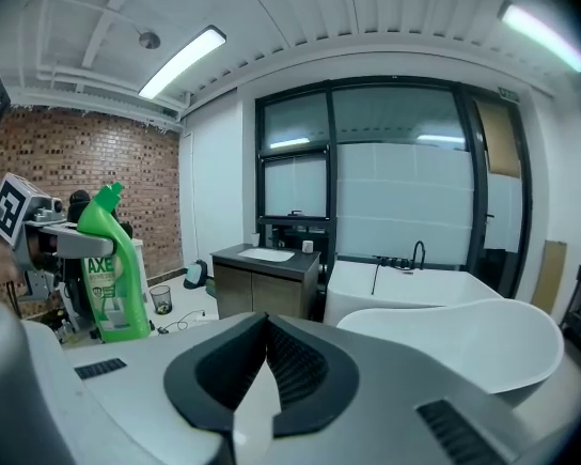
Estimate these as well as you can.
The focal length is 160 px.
- the point at <372, 115> camera distance (metres): 1.44
- camera range to the point at <183, 128> (metres): 1.94
- depth of the point at <275, 143> (metres): 1.86
- the point at <162, 239> vs the point at <374, 158> nearer camera: point at <374, 158>
- the point at <158, 175> camera range (metres): 1.83
- camera range to the point at <372, 252> (metres): 1.63
